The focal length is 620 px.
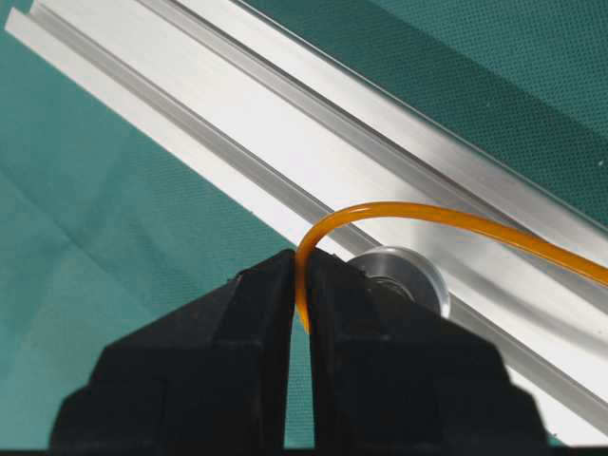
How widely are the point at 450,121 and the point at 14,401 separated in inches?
10.92

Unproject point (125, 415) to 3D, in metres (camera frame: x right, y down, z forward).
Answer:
(-0.019, 0.020, 0.068)

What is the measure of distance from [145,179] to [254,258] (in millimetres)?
65

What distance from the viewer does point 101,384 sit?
0.241ft

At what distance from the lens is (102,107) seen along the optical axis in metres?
0.284

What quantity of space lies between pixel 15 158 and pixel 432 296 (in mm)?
240

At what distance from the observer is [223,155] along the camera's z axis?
0.236m

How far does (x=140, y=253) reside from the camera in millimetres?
286

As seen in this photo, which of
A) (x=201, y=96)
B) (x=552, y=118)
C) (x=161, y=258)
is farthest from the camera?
(x=161, y=258)

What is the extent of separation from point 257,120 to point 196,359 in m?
0.160

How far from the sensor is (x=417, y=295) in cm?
16.7

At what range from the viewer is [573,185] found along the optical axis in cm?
20.5

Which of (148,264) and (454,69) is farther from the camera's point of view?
(148,264)

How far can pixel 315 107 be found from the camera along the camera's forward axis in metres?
0.224

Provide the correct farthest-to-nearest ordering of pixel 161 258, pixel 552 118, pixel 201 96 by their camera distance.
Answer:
pixel 161 258 > pixel 201 96 > pixel 552 118

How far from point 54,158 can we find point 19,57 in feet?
0.169

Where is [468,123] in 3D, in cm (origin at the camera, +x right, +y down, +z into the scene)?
(5.9, -4.0, 21.7)

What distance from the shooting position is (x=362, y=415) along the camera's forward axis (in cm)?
7.0

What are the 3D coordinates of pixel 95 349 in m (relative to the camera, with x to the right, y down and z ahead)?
(-0.102, 0.056, 0.308)

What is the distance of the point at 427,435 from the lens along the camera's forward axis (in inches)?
2.65

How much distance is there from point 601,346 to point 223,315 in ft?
0.432

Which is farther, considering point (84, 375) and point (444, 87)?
point (84, 375)

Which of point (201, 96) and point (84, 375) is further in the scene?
point (84, 375)
